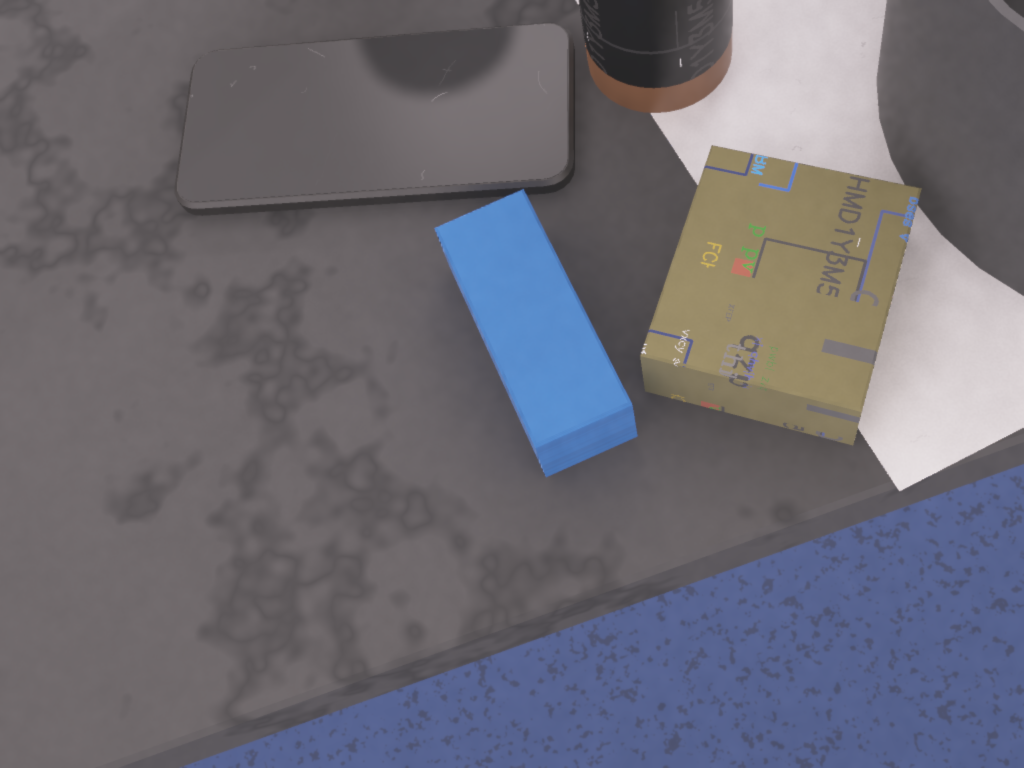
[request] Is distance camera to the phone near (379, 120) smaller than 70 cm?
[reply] yes
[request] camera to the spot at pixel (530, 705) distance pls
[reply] 120.4 cm
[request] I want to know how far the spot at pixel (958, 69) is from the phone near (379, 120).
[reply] 20.8 cm
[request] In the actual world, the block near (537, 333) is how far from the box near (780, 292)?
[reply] 7.7 cm
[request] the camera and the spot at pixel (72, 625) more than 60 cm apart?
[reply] no
